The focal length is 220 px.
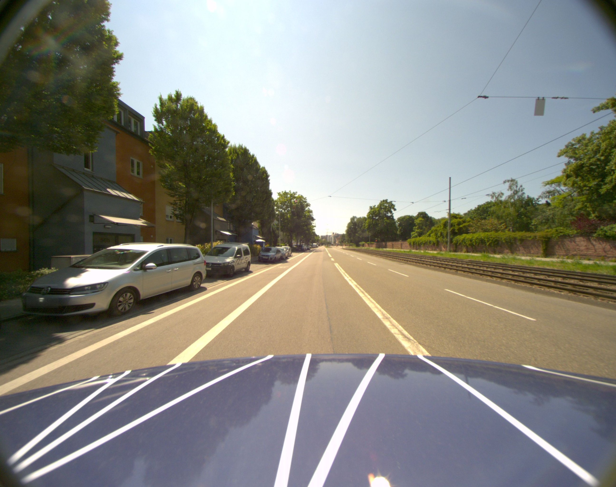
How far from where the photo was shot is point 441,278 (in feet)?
32.9

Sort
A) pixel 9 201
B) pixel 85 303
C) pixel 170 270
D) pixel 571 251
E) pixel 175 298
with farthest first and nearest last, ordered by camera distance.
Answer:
pixel 571 251 → pixel 9 201 → pixel 175 298 → pixel 170 270 → pixel 85 303

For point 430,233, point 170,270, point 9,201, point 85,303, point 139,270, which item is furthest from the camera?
point 430,233

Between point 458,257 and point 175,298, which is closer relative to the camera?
point 175,298

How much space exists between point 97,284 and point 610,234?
94.5ft

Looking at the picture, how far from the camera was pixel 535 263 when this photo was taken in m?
13.9

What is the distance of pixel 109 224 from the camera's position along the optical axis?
10595 mm

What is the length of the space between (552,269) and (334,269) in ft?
41.5

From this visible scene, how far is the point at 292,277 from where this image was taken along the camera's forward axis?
440 inches

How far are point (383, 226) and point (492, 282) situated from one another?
63.5 meters

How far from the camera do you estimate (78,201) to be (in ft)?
31.1

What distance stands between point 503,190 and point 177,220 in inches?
2263

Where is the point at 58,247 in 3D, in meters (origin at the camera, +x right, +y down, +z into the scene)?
(-11.14, 0.09, 9.59)

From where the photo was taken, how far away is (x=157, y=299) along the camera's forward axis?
20.5 feet

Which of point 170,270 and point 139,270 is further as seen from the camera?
point 170,270

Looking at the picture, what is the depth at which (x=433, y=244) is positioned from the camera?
3917 cm

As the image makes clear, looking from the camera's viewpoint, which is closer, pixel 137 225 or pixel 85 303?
pixel 85 303

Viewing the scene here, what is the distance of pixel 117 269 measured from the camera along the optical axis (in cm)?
663

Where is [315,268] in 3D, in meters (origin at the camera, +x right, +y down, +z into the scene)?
(0.41, 1.57, 14.96)

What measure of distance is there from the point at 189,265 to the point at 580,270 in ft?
61.4

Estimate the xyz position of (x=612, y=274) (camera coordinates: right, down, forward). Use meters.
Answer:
(14.07, 1.34, 10.02)

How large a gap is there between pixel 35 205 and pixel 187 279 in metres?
8.69

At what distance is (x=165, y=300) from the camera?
7.11 metres
